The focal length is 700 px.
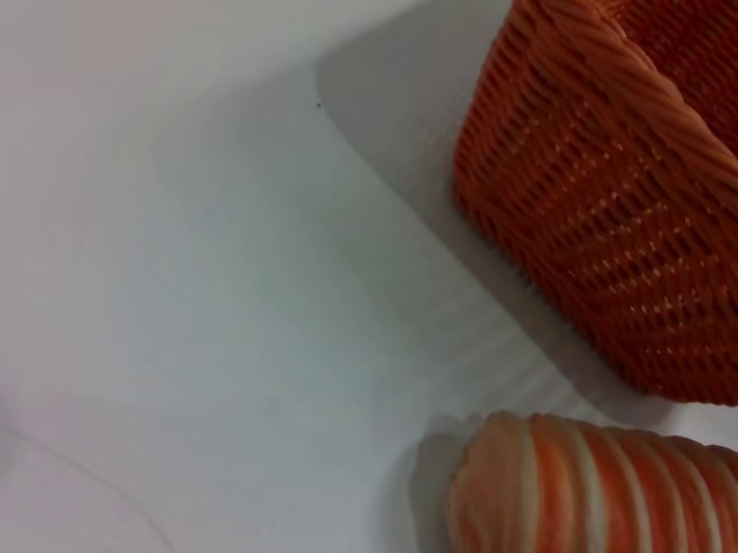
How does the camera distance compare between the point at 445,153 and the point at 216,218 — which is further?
the point at 445,153

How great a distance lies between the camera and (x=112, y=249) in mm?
197

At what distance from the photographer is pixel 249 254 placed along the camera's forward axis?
8.66 inches

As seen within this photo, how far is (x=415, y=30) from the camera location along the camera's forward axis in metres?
0.333

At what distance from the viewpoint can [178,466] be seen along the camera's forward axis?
0.580ft

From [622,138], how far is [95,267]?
0.156 metres

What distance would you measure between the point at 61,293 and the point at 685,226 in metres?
0.180

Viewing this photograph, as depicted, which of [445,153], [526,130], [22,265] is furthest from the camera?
[445,153]

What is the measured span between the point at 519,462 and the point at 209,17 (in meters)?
0.193

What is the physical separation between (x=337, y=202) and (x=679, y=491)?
140 mm

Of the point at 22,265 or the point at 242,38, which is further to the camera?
the point at 242,38

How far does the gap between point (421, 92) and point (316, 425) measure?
0.171 metres

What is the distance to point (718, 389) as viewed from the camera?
0.800 ft

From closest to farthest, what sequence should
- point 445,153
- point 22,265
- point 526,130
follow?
1. point 22,265
2. point 526,130
3. point 445,153

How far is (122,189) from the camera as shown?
0.208 m

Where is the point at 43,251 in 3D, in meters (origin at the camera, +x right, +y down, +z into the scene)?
(-0.084, -0.007, 0.186)

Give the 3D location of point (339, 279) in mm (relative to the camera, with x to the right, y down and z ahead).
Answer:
(-7, 0, 234)

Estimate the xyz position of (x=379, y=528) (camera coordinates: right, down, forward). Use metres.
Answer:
(0.005, 0.069, 0.196)

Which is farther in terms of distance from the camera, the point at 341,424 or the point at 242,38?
the point at 242,38

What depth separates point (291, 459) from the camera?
0.633ft

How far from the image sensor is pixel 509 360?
25.6 centimetres

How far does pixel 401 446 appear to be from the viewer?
213mm

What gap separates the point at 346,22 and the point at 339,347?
6.31 inches
